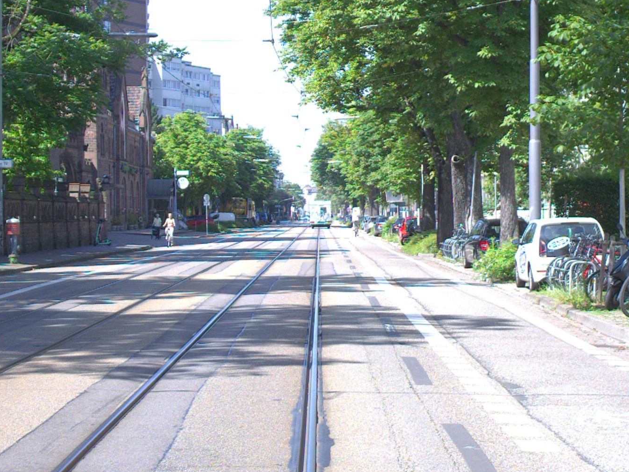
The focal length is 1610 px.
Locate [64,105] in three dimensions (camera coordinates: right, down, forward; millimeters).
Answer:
(-9435, -4904, 60823)

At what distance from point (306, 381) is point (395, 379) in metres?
0.99

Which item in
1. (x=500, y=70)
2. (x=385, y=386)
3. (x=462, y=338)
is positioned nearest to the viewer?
(x=385, y=386)

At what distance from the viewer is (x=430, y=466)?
9959 mm

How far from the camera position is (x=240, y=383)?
14.6 meters

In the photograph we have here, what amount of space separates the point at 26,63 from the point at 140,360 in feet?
149

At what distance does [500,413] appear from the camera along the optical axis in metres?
12.5

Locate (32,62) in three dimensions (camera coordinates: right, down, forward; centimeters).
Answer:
(-1068, -650, 6110)

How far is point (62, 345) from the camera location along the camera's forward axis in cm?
1895

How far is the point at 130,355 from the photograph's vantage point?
1741 cm

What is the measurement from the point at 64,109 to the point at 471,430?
5054cm

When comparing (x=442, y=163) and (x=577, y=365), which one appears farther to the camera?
(x=442, y=163)

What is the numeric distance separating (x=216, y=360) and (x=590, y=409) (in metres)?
5.17

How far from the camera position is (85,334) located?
20.7 meters

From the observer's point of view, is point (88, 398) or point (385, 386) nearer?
point (88, 398)

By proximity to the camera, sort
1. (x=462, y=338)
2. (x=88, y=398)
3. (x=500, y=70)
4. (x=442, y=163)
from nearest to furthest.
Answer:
(x=88, y=398) < (x=462, y=338) < (x=500, y=70) < (x=442, y=163)

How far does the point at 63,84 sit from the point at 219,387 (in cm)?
4763

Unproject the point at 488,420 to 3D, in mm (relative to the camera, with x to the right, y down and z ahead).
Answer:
(1308, 1374, 12097)

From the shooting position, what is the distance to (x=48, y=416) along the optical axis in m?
12.3

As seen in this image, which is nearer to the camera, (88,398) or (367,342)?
(88,398)

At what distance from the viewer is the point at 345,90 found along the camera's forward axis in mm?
64815

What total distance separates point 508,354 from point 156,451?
813 centimetres

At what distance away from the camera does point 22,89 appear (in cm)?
5850
